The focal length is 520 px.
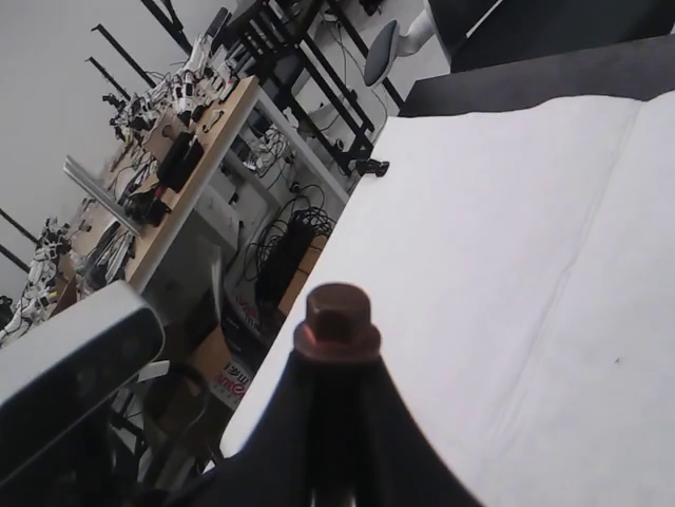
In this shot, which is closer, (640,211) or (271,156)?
(640,211)

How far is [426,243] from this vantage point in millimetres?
600

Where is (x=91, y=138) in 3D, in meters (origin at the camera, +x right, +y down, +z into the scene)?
(-1.350, -0.500, 2.873)

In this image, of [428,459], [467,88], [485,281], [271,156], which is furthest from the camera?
[271,156]

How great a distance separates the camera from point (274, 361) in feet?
2.252

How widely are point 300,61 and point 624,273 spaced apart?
208.4 cm

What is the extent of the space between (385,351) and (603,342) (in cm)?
21.7

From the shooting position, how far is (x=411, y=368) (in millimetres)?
509

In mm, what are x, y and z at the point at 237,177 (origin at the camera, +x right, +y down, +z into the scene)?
(-475, -246, 2419)

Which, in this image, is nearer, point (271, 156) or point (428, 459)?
point (428, 459)

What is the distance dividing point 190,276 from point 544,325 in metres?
1.563

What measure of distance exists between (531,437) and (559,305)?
4.34 inches

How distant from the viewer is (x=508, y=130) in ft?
2.020

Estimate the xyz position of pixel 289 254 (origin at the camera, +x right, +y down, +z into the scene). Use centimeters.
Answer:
(-18.2, 7.6, 183.1)

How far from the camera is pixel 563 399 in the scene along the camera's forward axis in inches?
15.38

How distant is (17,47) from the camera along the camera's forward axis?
8.692 feet

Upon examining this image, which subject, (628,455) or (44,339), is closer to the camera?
(44,339)

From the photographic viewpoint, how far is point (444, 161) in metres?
0.668

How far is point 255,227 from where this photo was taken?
7.923ft

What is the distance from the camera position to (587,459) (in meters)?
0.355

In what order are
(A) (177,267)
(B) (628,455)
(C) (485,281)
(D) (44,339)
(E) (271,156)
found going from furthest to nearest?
1. (E) (271,156)
2. (A) (177,267)
3. (C) (485,281)
4. (B) (628,455)
5. (D) (44,339)

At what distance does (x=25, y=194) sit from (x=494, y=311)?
283.0cm

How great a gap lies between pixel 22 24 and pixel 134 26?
21.61 inches
